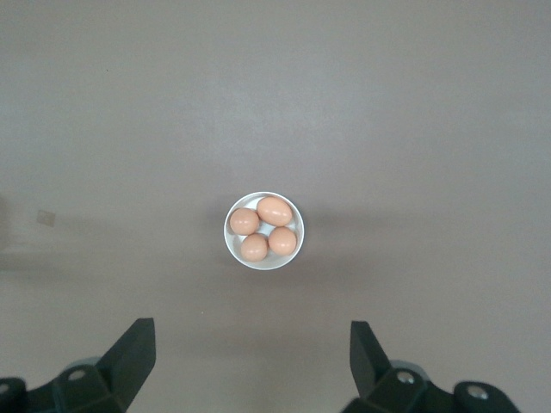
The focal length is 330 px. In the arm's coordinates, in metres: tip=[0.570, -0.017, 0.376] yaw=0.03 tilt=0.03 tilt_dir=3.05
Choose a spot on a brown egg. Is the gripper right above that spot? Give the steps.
Brown egg: pixel (274, 211)
Going straight down, the gripper lands at: (274, 222)
Error right in the picture ≈ 0.000 m
Error up in the picture ≈ 0.017 m
Picture right, in the arm's axes = (cos(yaw), sin(yaw)) = (cos(0.03), sin(0.03)) = (1.000, 0.030)
Picture up, in the arm's axes = (-sin(yaw), cos(yaw)) = (-0.030, 1.000)
Move = error right · picture right + error up · picture up = 0.000 · (1.000, 0.030) + 0.017 · (-0.030, 1.000) = (-0.001, 0.017) m
Goal = tip + move = (0.570, -0.017) + (-0.001, 0.017) = (0.569, 0.000) m
Length of the move = √((-0.001)² + 0.017²) = 0.017 m
Lined up (within 0.02 m)? 0.017 < 0.02, so yes
